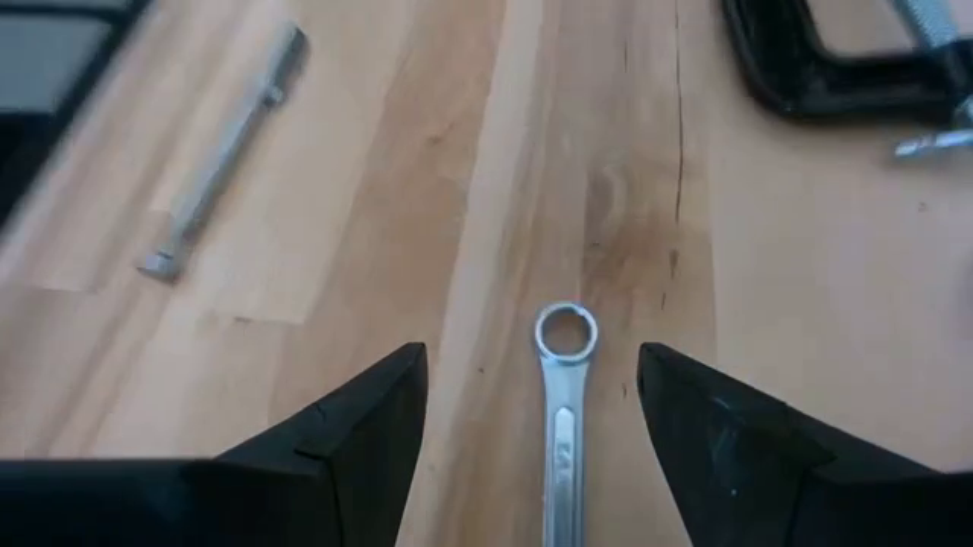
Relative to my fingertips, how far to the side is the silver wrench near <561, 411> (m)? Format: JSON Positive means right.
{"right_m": 0.012}
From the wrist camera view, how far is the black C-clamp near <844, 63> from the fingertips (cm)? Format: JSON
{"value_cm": 16.9}
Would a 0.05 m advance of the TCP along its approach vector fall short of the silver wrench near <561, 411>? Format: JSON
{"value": false}
